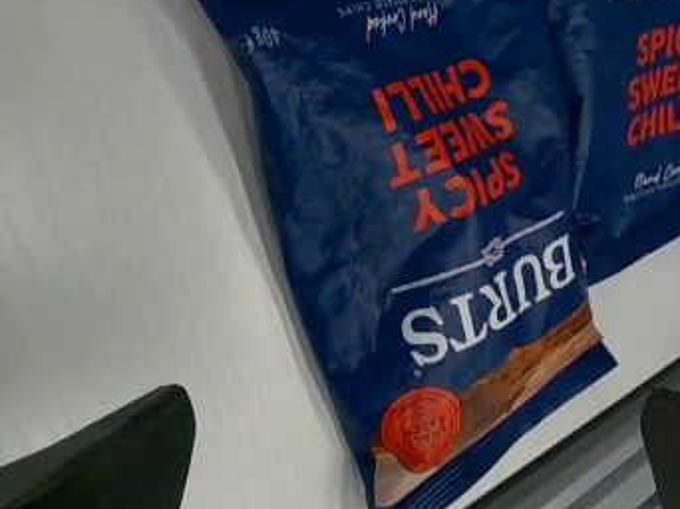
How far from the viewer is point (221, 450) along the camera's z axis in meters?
0.237

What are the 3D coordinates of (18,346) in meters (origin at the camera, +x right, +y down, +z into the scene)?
(-0.080, 0.024, 0.204)

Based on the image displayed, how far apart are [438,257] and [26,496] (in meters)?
0.167

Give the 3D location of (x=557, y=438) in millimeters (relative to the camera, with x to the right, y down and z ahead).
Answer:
(96, 81, 331)

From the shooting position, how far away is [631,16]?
0.301 m

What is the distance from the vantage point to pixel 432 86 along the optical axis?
9.62 inches

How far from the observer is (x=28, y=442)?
0.206 metres

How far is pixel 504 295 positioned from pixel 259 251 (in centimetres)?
8.2

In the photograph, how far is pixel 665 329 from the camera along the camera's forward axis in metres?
0.375

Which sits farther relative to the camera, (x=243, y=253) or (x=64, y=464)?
(x=243, y=253)

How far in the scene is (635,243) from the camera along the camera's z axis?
1.093 feet

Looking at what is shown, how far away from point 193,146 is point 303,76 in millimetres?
38

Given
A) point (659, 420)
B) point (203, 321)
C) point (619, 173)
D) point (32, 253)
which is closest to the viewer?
point (659, 420)

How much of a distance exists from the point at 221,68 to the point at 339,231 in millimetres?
57

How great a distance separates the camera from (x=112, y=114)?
0.215m

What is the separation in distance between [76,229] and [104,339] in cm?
3.0

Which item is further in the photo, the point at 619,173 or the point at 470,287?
the point at 619,173

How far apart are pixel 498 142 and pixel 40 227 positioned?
142mm

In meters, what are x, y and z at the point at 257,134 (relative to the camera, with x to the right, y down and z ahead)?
(-0.023, -0.034, 0.226)

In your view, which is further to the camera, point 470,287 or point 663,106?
point 663,106

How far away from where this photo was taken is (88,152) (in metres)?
0.212

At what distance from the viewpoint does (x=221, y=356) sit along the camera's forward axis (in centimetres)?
23.6

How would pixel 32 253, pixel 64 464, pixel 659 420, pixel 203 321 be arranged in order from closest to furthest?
1. pixel 64 464
2. pixel 659 420
3. pixel 32 253
4. pixel 203 321
